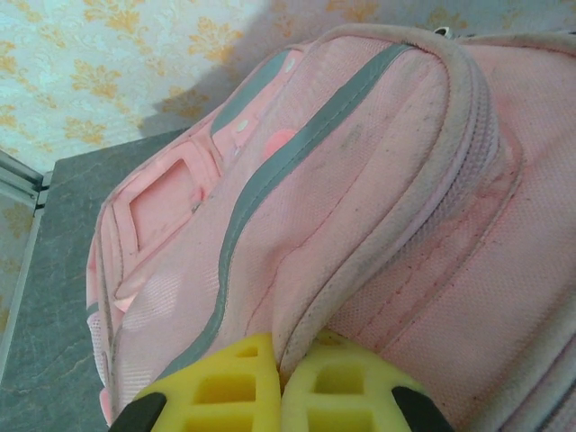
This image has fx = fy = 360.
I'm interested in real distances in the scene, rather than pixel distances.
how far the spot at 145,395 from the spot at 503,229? Approximately 8.8 cm.
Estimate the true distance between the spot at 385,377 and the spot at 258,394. I get 2.4 cm.
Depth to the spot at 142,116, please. The depth is 43.7 cm.
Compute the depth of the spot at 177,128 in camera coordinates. The depth is 45.8 cm.
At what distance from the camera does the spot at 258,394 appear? It's 6.2 cm away.
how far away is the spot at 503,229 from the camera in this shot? Estimated at 8.8 cm.
